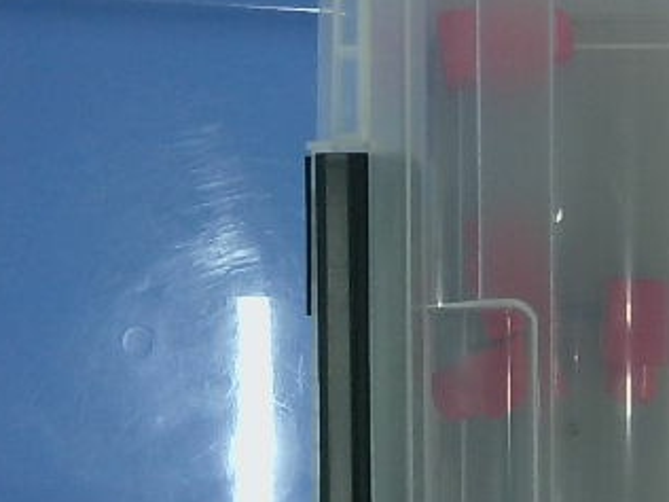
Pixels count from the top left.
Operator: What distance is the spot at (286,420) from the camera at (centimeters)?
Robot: 49.3 centimeters or so.
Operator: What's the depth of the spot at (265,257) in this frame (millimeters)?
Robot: The camera is 494 millimeters from the spot at (265,257).
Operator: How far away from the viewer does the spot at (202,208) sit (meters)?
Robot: Maybe 0.498 meters.
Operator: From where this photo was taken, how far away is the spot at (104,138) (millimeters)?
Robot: It's 504 millimeters away.
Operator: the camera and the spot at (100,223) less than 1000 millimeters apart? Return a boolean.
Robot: true
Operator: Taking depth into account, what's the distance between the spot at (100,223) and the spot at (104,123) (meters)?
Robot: I get 0.050 meters.
